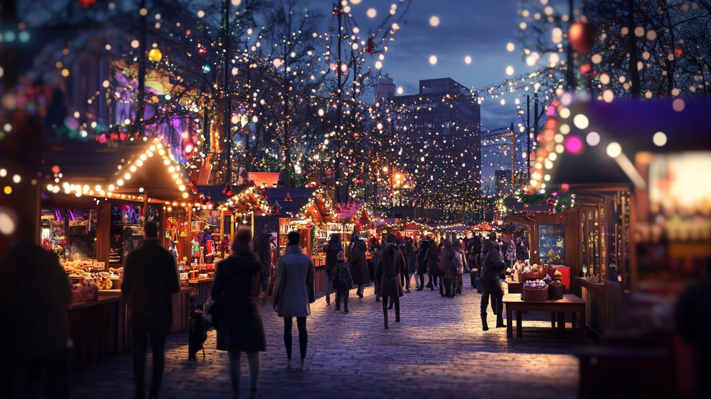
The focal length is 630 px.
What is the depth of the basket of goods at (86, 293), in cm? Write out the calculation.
Edge pixels: (71, 292), (98, 292)
Real size ≈ 37.8 cm
Size in pixels = 98 − 71 = 27 px
Distance = focal length × real size / size in pixels = 630 × 37.8 / 27 = 882.0 cm
